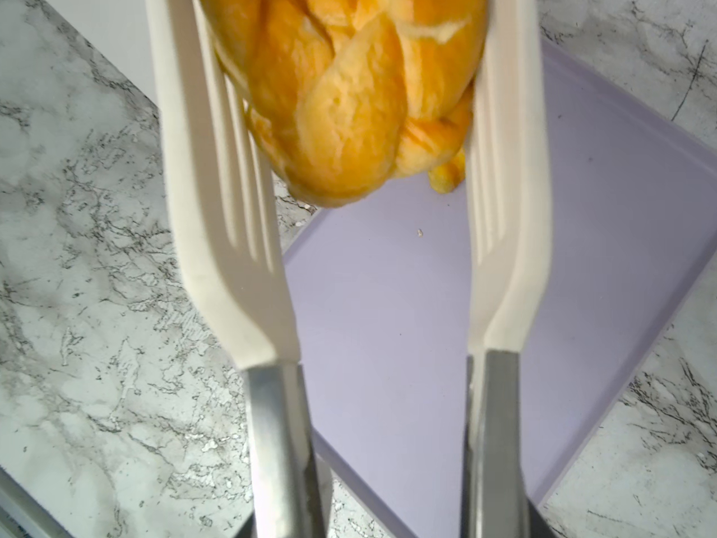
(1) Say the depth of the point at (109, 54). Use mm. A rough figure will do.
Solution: 227 mm
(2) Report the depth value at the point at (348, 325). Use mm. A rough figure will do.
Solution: 316 mm
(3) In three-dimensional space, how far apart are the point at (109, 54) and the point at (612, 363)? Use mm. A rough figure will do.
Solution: 380 mm
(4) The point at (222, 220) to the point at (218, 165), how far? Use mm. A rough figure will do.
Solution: 12 mm
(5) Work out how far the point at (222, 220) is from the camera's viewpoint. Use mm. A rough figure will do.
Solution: 72 mm
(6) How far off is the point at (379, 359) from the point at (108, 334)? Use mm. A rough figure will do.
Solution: 241 mm
